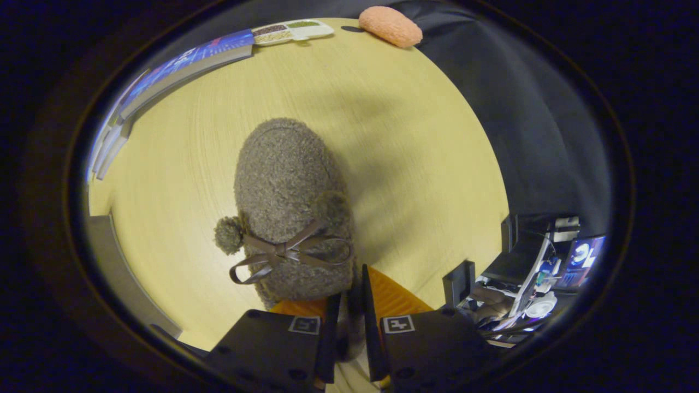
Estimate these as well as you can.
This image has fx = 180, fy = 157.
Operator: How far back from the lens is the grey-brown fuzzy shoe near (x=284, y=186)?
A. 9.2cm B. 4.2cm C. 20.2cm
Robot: A
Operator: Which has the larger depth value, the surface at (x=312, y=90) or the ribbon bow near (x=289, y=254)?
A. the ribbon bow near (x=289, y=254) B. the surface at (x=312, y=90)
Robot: B
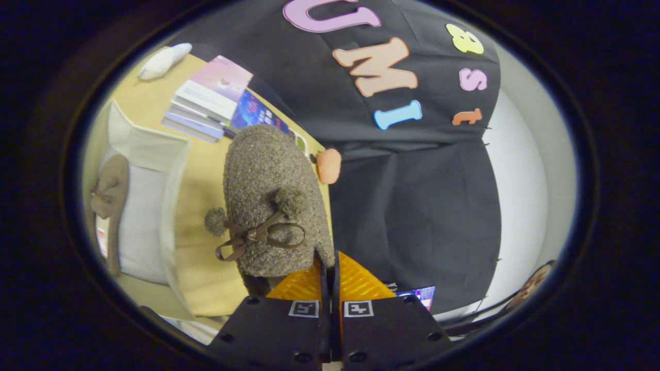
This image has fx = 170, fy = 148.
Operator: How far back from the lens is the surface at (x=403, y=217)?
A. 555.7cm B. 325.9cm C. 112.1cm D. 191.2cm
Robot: C
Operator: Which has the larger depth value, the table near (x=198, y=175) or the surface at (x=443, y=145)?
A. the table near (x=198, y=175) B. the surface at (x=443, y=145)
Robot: B
